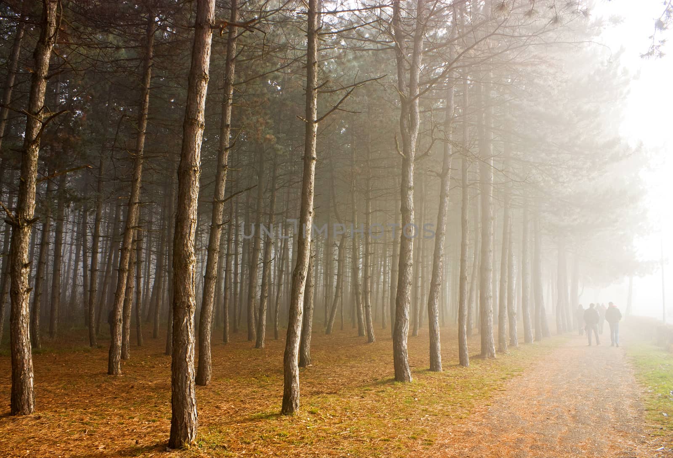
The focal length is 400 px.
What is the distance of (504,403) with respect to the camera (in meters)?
7.62

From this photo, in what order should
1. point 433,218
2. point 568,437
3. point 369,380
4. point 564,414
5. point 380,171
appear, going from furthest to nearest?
point 433,218
point 380,171
point 369,380
point 564,414
point 568,437

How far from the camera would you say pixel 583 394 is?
8617 mm

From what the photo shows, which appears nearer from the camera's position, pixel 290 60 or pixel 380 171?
pixel 290 60

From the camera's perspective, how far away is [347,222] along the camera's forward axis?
2434 cm

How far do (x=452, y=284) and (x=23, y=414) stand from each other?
1155 inches

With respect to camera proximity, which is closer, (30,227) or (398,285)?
(30,227)

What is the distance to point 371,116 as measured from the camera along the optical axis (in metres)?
17.0

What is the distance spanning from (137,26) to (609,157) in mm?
18387

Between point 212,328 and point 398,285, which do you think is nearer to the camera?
point 398,285

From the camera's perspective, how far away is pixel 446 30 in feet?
46.0

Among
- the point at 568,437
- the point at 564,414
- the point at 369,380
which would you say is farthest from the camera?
the point at 369,380

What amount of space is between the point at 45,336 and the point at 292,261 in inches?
422

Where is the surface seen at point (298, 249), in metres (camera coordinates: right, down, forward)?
(-0.67, 0.36, 7.10)

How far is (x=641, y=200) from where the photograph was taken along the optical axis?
24.1 metres

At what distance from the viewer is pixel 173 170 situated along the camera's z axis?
14422 mm

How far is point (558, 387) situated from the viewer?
30.3ft

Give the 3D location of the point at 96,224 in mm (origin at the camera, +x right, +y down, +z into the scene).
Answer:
(-7911, -138, 13289)

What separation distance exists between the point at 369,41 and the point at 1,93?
11.6 metres

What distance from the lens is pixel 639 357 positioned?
46.4 ft

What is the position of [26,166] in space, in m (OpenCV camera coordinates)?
(-4.66, -0.94, 6.07)

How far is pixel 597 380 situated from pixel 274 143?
466 inches

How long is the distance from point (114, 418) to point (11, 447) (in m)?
1.40
